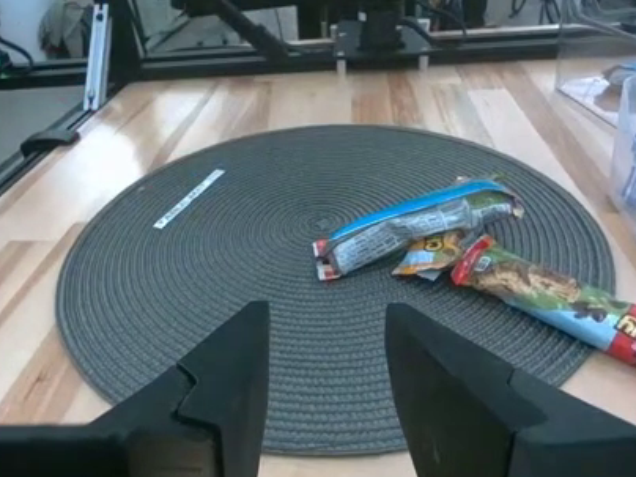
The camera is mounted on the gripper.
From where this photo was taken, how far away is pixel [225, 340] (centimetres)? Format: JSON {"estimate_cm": 8.4}
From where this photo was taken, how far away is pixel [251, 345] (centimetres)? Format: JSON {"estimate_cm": 8.3}
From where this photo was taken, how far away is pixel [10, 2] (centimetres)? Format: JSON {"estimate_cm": 387.6}
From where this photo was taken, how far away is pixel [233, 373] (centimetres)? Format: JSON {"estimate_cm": 7.2}
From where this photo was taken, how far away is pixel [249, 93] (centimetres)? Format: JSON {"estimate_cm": 65.9}
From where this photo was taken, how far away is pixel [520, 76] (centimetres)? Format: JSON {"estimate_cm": 64.3}
